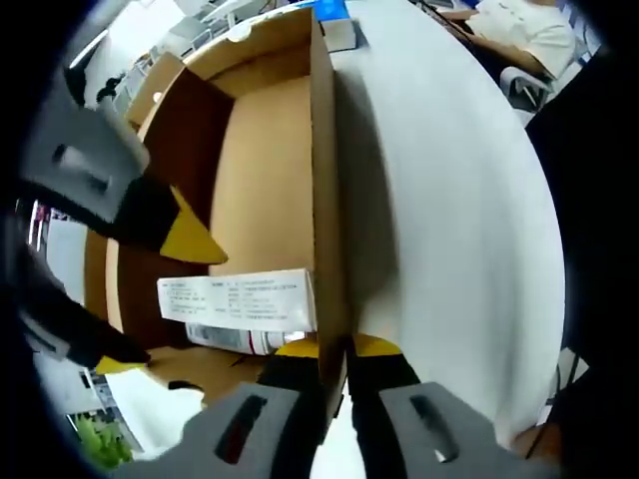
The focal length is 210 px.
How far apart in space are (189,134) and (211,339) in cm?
21.1

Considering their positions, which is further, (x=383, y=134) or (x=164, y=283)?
(x=383, y=134)

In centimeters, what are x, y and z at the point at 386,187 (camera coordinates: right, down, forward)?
(4.2, -4.5, 16.0)

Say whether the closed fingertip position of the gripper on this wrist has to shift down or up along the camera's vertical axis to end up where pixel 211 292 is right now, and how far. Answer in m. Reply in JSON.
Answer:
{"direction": "up", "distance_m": 0.023}

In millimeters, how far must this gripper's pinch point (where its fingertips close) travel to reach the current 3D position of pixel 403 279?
64

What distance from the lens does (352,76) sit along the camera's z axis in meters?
0.186

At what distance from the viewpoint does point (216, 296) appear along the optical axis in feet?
0.331

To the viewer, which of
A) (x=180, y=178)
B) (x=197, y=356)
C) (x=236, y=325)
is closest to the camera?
(x=236, y=325)

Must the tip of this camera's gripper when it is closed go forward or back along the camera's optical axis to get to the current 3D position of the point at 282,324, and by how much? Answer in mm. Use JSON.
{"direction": "back", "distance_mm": 30}

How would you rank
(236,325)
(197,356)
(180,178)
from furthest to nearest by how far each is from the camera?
(180,178)
(197,356)
(236,325)

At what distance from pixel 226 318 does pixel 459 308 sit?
0.521 feet

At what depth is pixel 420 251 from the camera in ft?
0.487

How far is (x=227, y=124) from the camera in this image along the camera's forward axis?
20.5 centimetres

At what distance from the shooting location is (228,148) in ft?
0.645

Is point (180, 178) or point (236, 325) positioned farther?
point (180, 178)

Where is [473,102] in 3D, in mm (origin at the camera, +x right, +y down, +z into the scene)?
(156, -157, 157)

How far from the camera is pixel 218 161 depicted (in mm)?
196

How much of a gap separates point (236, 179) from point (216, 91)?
14.2cm

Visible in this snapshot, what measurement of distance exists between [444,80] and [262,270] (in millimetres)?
285

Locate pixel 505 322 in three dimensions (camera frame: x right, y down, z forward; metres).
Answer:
(0.145, 0.067, 0.125)

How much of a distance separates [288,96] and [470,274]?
254 millimetres

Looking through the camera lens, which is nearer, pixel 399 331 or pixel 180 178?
pixel 399 331

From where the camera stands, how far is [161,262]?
0.474 feet

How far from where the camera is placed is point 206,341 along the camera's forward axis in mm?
137

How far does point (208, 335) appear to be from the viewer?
13.6cm

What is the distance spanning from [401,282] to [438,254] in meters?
0.036

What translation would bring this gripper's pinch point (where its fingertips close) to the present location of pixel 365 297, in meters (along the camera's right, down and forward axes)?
(0.026, -0.011, 0.026)
